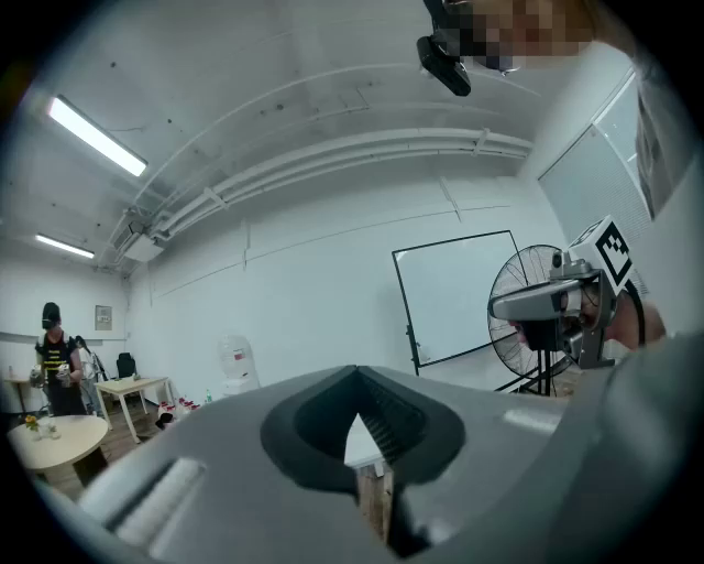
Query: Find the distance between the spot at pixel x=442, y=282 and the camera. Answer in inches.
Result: 45.6
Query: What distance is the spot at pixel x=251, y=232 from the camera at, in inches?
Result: 70.4
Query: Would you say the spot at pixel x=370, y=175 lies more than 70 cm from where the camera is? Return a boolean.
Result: true
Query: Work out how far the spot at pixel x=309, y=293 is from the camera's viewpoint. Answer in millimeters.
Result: 1568
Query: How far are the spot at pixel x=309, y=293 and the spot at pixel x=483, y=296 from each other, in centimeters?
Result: 151.3
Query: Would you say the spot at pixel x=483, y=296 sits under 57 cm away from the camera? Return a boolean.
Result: false
